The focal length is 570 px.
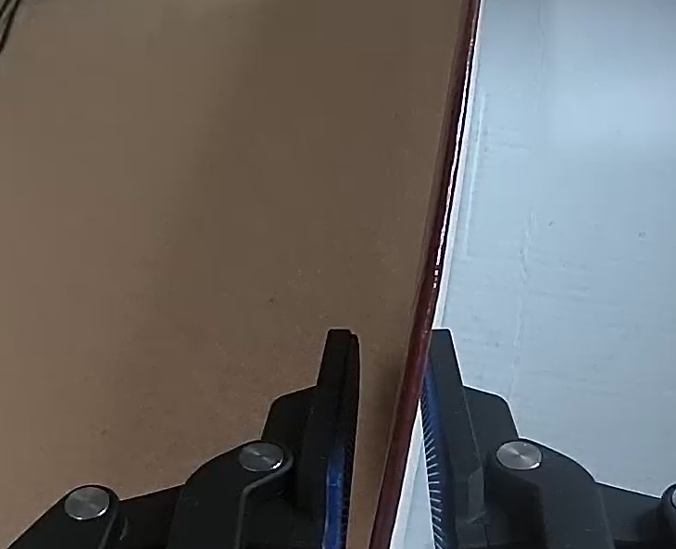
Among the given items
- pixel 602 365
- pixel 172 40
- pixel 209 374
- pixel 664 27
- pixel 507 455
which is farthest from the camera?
pixel 172 40

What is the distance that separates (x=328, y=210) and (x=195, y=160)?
0.215ft

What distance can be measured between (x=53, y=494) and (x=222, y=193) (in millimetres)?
140

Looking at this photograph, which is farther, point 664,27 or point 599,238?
point 664,27

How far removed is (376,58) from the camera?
244mm

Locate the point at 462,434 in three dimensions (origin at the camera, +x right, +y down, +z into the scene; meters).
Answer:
(0.019, 0.026, 0.086)

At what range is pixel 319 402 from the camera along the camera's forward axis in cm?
9.8

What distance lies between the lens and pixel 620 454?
0.162 metres

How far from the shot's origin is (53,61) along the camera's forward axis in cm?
28.4

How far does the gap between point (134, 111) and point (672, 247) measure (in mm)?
244

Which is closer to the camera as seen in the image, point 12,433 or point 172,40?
point 12,433

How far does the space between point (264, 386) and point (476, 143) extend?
122 millimetres

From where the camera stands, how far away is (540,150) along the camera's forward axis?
0.209 meters

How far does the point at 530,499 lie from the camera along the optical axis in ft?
0.234

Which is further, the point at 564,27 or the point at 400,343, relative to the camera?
the point at 564,27

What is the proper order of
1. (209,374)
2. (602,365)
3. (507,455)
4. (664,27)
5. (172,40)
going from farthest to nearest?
(172,40)
(664,27)
(209,374)
(602,365)
(507,455)

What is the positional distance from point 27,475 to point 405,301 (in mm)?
164

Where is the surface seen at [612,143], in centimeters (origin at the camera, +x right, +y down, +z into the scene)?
(11.0, -5.1, 20.5)

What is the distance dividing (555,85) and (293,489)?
204 mm

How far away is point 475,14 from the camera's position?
0.115m

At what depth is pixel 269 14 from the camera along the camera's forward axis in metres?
0.268

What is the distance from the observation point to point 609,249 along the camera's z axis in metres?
0.189

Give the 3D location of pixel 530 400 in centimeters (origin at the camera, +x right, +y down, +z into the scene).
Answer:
(6.1, 4.2, 17.4)
